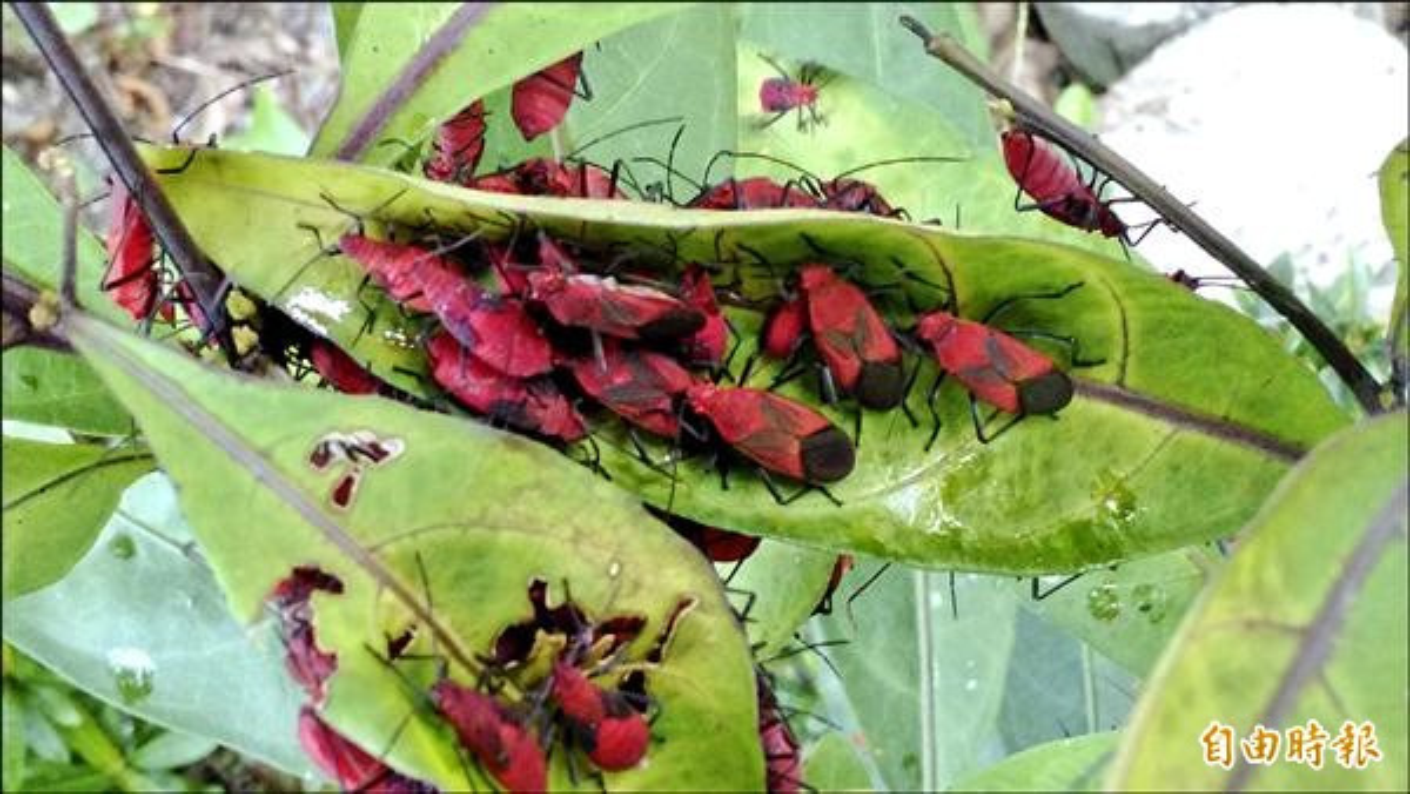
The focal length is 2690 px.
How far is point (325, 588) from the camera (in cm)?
21.1
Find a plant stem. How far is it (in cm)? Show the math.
Location: (1159, 205)
Endpoints: (901, 17), (1380, 388)
Apparent span = √((1380 − 901)² + (388 − 17)²) = 606 px
True span ≈ 5.2 cm
Depth = focal length × true span ÷ apparent span = 2690 × 5.2 ÷ 606 = 23.1 cm
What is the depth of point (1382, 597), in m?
0.21
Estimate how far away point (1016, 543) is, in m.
0.24
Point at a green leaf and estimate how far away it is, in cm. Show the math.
Location: (901, 499)
Endpoints: (177, 207), (1286, 461)
Apparent span = √((1286 − 177)² + (461 − 207)²) = 1138 px
True span ≈ 9.9 cm
Depth = focal length × true span ÷ apparent span = 2690 × 9.9 ÷ 1138 = 23.4 cm
